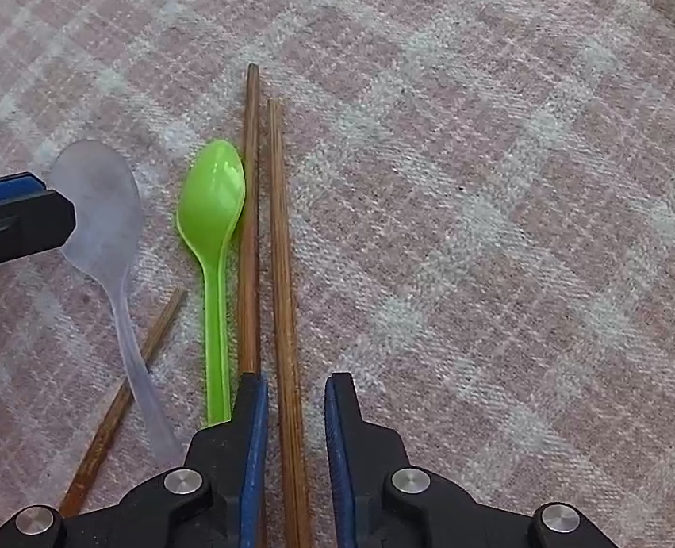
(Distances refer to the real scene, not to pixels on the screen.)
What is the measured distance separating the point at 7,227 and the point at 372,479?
12.0cm

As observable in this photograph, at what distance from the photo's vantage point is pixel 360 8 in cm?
15.9

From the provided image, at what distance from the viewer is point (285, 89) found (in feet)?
0.52

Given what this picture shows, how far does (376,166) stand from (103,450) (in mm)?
129

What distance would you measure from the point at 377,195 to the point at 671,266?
3.81 inches

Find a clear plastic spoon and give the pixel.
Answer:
(104, 243)

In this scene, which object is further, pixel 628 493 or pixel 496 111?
pixel 496 111

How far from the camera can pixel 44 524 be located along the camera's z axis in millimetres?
56

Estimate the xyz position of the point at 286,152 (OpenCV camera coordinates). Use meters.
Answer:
(-0.016, -0.039, 0.153)

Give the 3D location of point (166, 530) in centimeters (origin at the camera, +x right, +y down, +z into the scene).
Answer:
(-2.4, 3.8, 6.1)

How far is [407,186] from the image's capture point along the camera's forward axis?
0.14 metres

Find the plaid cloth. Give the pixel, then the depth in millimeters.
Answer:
[465,92], 147 millimeters

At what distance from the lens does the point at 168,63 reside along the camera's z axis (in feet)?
0.55

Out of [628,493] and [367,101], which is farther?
[367,101]

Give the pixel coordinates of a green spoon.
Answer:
[213, 243]

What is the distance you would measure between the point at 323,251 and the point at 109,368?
81mm

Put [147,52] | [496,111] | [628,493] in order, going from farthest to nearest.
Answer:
[147,52], [496,111], [628,493]

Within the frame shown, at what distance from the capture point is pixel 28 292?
0.523 ft

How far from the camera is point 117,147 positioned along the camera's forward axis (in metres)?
0.16

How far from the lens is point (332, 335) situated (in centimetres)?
14.0
